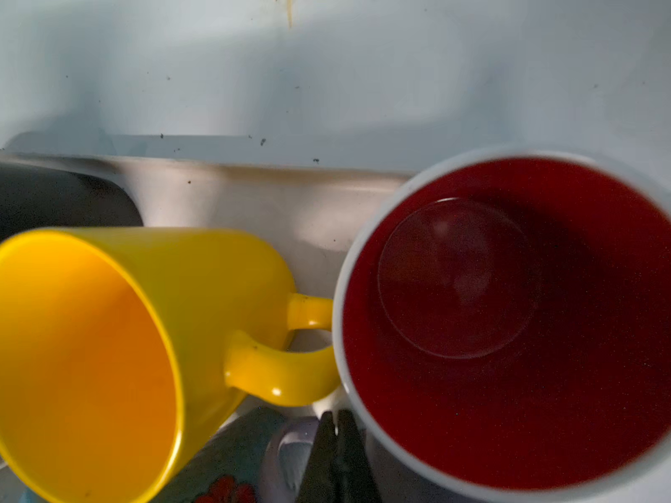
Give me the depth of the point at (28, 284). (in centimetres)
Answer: approx. 9.1 cm
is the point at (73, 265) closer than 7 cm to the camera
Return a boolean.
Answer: false
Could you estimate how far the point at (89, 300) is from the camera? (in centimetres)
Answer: approx. 11.4 cm
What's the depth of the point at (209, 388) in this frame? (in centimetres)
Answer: approx. 8.0 cm
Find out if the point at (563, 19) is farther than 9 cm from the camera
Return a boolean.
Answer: true
